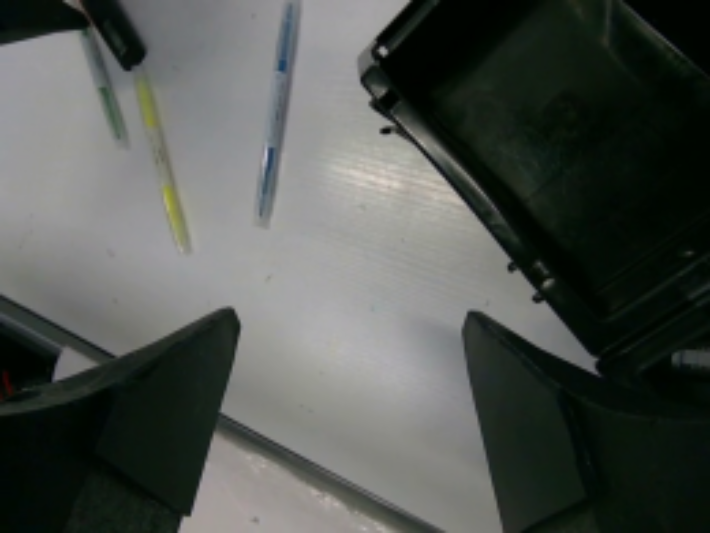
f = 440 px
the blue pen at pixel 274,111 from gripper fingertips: 19 cm.
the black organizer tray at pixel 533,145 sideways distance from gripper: 9 cm right.
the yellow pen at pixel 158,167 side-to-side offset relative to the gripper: 15 cm left.
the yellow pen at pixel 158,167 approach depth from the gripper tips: 19 cm.
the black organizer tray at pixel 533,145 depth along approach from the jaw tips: 11 cm.
